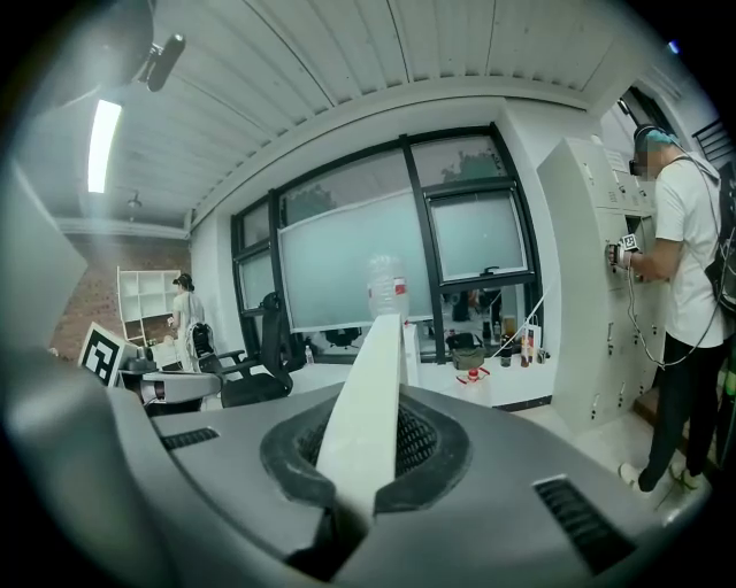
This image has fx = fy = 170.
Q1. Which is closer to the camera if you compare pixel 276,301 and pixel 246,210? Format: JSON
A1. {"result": "pixel 276,301"}

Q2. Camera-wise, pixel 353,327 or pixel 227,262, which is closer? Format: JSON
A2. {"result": "pixel 353,327"}

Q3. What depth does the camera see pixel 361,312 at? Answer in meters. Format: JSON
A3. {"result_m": 1.70}

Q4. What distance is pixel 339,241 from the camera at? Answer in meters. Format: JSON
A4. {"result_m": 1.71}

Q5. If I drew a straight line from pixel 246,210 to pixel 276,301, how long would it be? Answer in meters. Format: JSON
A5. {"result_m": 1.87}

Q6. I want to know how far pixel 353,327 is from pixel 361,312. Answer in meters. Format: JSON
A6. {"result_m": 0.19}

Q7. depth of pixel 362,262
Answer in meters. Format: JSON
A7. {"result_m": 1.65}

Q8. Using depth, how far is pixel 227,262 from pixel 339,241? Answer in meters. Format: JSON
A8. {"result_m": 1.78}

